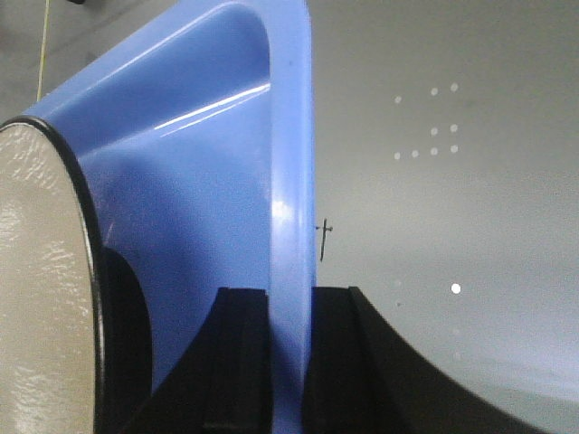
how much further is point (183, 286) than the spot at (290, 136) from the cam
Report lengths in inches.
3.3in

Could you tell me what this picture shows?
It's a close-up view past dark gripper fingers of several things on a grey surface marked with small white dots, including a glossy blue piece with a raised edge.

From this vantage point, how far off is the disk at (41, 297)? Report lengths in inches.
8.3in

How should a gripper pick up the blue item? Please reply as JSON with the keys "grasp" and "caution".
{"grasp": "pinch the raised rim between the fingers", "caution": "close gently and lift slowly so it stays level"}

What is the Euclidean distance between the spot at (290, 136) and point (255, 42)? Report lengths in inches.
2.1in

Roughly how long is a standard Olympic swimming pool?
50 metres

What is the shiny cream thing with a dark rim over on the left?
It looks like a round, flat disk or lid, only partly in view.

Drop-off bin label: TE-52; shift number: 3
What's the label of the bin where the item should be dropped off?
Bin TE-52

i need the depth for point (144, 372)
Report lengths in inches.
7.8in

